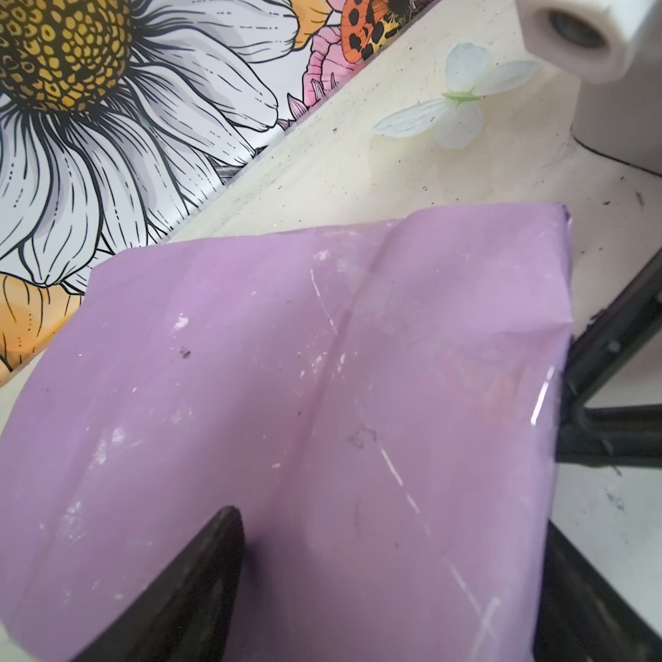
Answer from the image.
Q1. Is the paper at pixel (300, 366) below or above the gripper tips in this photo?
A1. above

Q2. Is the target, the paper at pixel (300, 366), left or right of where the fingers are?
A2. left

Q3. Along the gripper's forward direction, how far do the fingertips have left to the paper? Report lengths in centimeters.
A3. 3.3

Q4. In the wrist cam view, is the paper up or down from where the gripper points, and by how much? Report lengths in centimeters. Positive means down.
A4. -2.5

